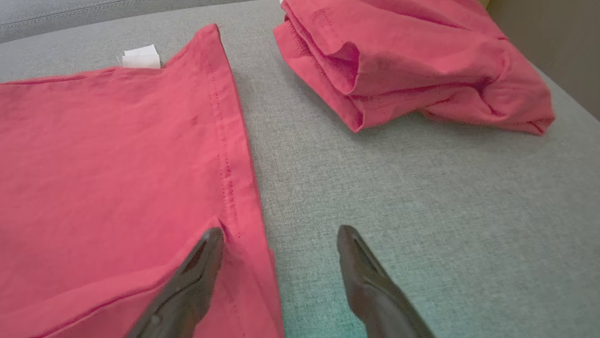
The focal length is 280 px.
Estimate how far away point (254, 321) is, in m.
0.114
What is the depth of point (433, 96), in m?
0.162
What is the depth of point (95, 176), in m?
0.155
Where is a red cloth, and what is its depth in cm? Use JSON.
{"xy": [378, 50], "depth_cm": 14.1}
